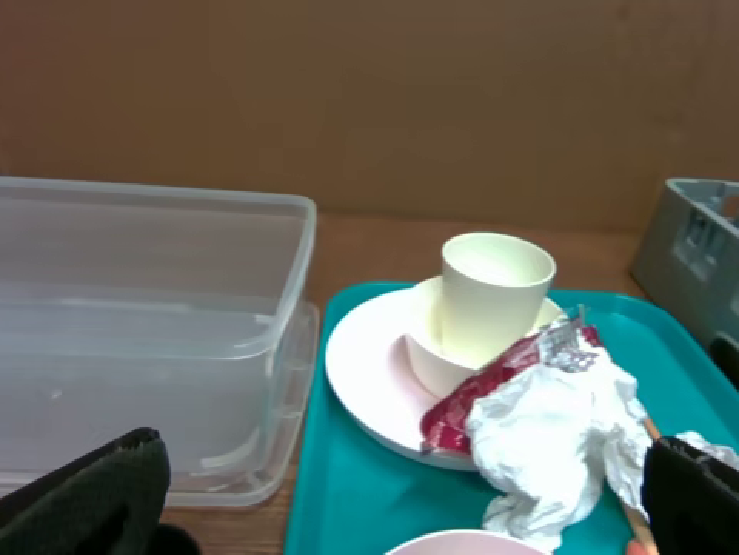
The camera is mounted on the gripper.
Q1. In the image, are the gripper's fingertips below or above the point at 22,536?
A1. above

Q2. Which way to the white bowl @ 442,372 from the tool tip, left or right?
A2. right

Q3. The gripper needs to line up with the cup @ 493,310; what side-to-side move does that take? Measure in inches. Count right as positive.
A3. 2.1

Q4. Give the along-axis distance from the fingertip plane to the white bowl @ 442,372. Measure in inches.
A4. 7.3

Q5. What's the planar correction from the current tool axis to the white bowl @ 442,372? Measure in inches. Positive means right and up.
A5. [0.9, -4.7]

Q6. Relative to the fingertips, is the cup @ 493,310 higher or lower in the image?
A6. higher

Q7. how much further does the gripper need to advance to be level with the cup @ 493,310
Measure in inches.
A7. 7.9

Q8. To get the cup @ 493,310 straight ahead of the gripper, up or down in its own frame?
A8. down

